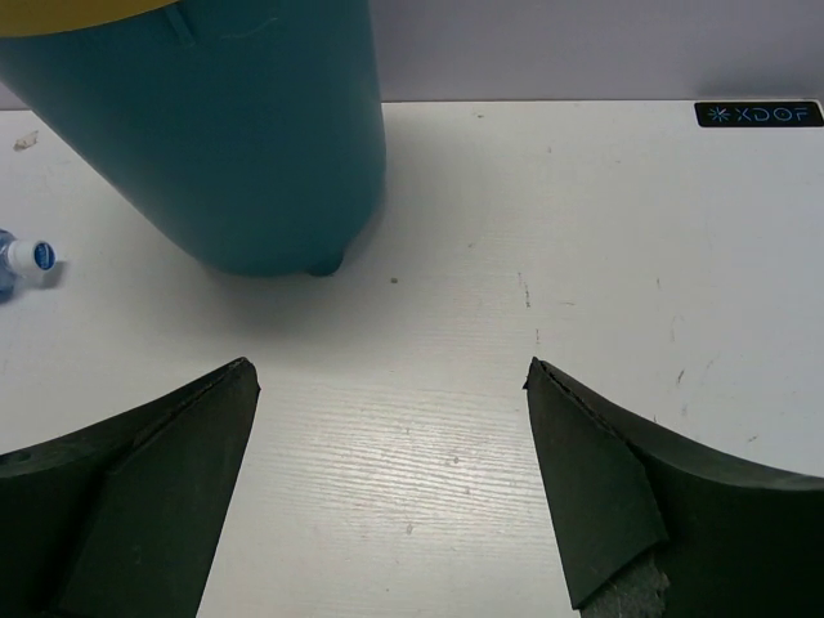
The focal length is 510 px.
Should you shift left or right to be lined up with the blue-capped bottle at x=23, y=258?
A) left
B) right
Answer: A)
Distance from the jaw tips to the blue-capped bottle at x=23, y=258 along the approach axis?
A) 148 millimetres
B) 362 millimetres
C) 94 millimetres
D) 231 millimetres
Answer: D)
